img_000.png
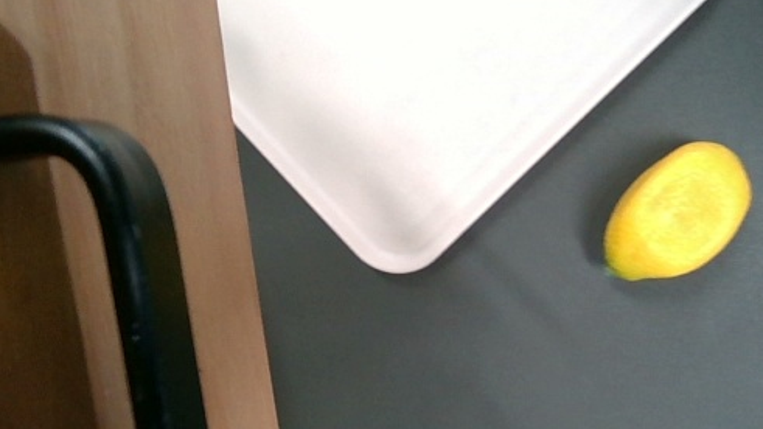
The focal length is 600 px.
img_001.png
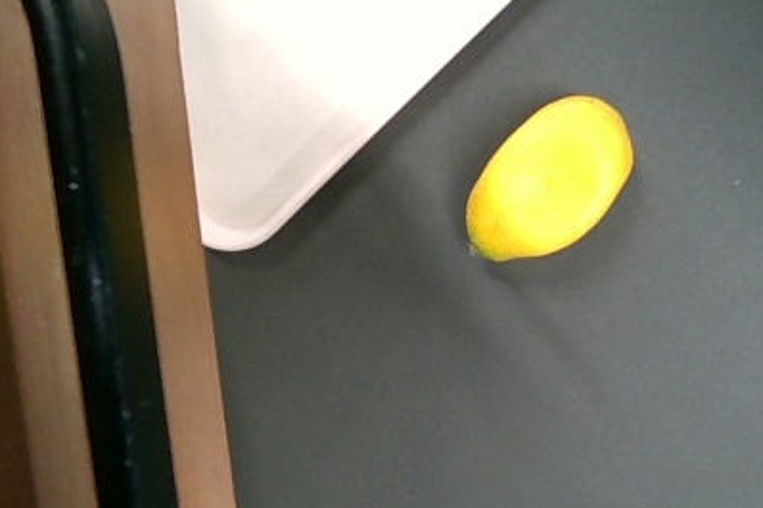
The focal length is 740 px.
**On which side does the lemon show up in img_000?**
Right

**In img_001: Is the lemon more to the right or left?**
Right

